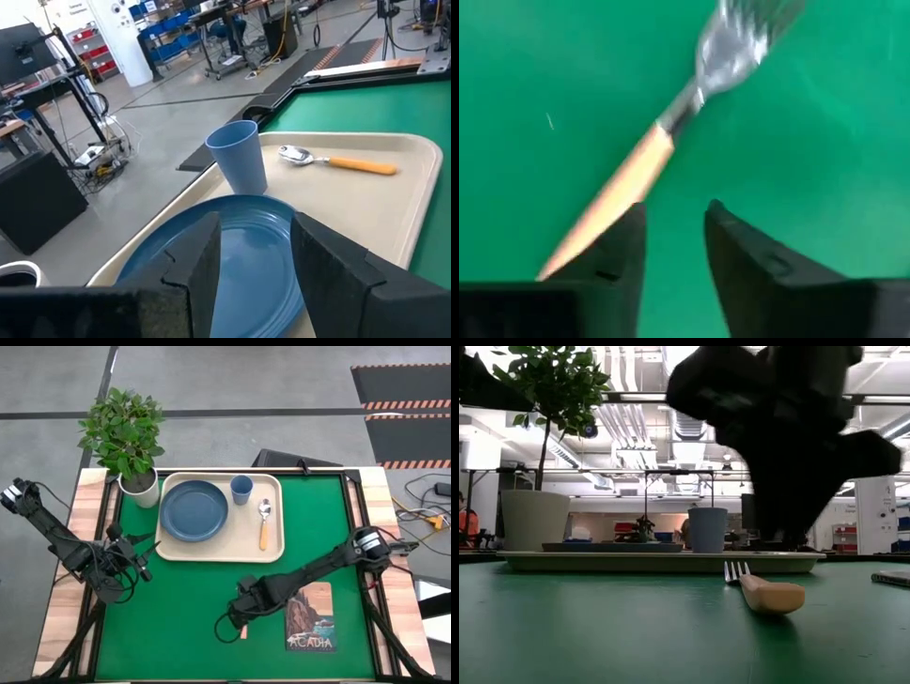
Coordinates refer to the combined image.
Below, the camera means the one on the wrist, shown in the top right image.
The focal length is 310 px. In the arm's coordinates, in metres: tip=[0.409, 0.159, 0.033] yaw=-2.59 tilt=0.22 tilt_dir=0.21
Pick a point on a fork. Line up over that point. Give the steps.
Fork: pixel (635, 178)
Going straight down, the gripper lands at: (691, 190)
Offset right in the picture ≈ -0.025 m
Offset up in the picture ≈ 0.006 m
Picture right, in the arm's axes = (cos(yaw), sin(yaw)) = (cos(-2.59), sin(-2.59)) = (-0.852, -0.524)
Picture up, in the arm's axes = (-sin(yaw), cos(yaw)) = (0.524, -0.852)
Move = offset right × picture right + offset up × picture up = -0.025 × (-0.852, -0.524) + 0.006 × (0.524, -0.852) = (0.024, 0.008) m
Goal = tip + move = (0.409, 0.159) + (0.024, 0.008) = (0.433, 0.167) m
Distance to move = √(0.024² + 0.008²) = 0.025 m
Lined up before the move (within 0.02 m)? 0.025 ≥ 0.02, so no
